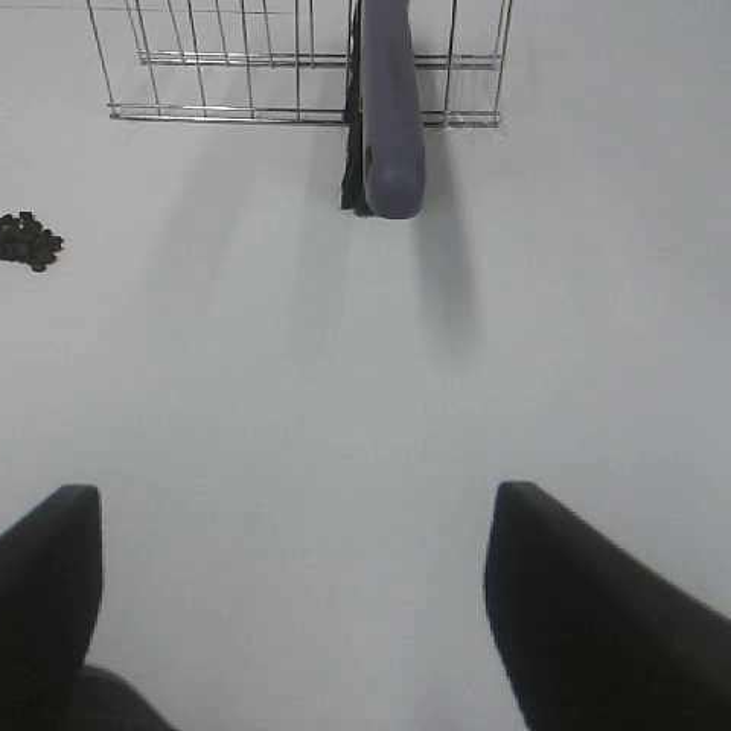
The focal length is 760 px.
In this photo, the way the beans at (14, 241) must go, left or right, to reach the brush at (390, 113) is right.
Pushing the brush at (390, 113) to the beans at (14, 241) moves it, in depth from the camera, farther
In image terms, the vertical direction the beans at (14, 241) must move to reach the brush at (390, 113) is up.
